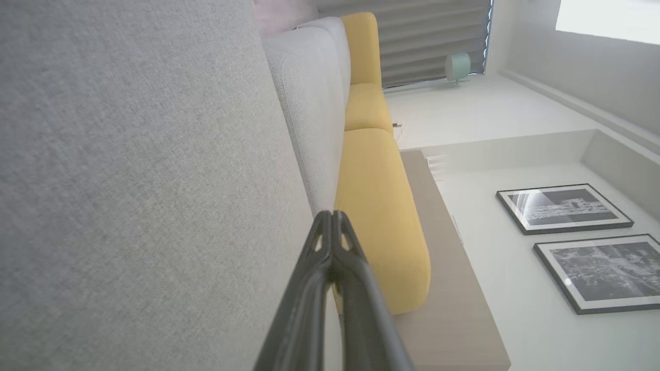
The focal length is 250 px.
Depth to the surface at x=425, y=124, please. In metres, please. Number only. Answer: 2.294
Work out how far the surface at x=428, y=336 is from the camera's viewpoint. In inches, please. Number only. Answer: 34.2
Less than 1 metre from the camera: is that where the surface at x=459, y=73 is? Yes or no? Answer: no
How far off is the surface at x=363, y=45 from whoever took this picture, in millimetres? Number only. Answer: 2533
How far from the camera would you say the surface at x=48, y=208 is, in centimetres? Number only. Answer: 10.0
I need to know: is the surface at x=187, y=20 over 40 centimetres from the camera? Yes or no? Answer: no
